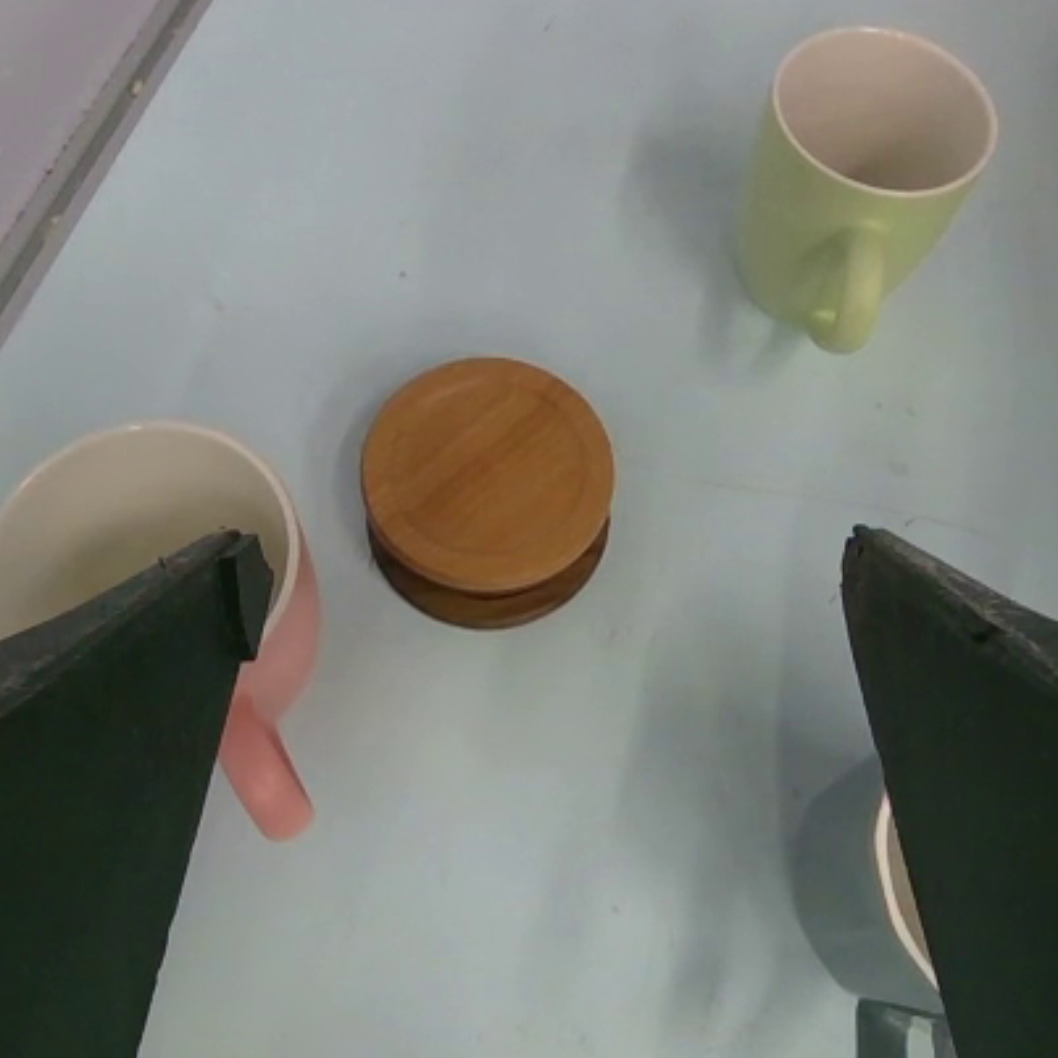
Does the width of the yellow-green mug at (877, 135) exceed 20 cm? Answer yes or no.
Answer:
No
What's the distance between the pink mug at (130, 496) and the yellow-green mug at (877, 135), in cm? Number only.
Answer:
30.6
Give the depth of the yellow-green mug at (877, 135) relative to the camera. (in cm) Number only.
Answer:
40.6
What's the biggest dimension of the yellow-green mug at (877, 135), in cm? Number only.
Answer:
11.5
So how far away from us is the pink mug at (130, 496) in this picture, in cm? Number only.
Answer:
29.9
